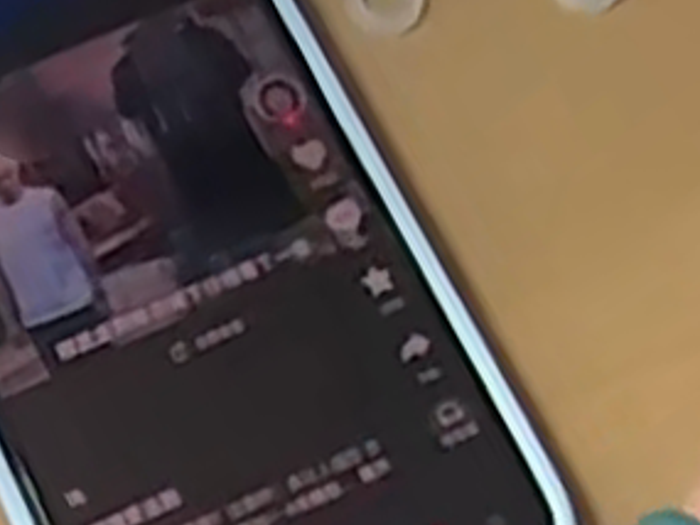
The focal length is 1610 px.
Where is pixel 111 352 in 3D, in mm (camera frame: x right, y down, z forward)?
(-35, 13, 239)

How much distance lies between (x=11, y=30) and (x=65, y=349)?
0.055 m

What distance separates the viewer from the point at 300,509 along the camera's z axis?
23.3 cm

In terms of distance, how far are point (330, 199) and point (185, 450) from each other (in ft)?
0.152

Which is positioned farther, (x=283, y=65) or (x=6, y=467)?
(x=283, y=65)

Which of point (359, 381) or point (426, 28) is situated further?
point (426, 28)

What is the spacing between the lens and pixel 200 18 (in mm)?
261

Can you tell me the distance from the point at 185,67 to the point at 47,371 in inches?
2.17

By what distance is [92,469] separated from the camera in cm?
23.1

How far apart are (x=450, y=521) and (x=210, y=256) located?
54 mm

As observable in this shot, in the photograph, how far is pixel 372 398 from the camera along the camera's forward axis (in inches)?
9.52

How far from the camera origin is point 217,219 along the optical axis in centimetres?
24.9

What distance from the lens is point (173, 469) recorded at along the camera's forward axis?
0.765 feet

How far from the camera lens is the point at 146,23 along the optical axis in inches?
10.23

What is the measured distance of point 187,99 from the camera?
256 millimetres

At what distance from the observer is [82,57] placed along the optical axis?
256 millimetres

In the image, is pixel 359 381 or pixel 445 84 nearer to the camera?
pixel 359 381

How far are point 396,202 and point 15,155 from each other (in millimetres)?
59

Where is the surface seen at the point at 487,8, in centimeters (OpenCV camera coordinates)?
(2.3, -4.3, 28.1)

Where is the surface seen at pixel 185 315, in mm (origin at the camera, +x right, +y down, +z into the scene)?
(-25, 8, 242)

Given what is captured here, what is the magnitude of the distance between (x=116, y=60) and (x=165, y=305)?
4.2 centimetres
